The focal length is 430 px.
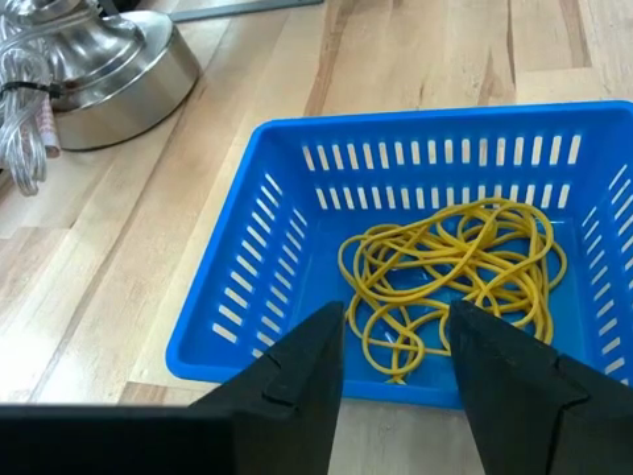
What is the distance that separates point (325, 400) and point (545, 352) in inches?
1.59

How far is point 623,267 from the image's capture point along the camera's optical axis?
5.35 inches

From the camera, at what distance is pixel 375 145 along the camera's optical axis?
7.14 inches

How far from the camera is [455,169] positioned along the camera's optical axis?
0.588 feet

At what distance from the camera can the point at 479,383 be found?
0.082 metres

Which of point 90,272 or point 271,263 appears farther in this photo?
point 90,272

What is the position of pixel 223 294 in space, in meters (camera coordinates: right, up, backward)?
(-0.033, -0.021, -0.160)

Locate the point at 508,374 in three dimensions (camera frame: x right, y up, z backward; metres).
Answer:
(0.033, -0.023, -0.070)

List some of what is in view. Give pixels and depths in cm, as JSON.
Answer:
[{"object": "blue tray", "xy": [219, 323], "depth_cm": 15.6}]

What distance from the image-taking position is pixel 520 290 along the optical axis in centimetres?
16.9

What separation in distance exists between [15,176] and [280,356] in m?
0.260

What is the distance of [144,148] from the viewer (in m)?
0.308

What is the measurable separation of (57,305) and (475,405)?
23.6 cm

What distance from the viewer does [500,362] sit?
7.2 cm

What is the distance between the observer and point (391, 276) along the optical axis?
19.2 centimetres

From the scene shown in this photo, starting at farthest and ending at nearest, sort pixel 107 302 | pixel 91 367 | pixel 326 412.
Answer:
pixel 107 302
pixel 91 367
pixel 326 412

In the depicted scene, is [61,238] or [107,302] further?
[61,238]

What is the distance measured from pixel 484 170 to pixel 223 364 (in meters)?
0.130
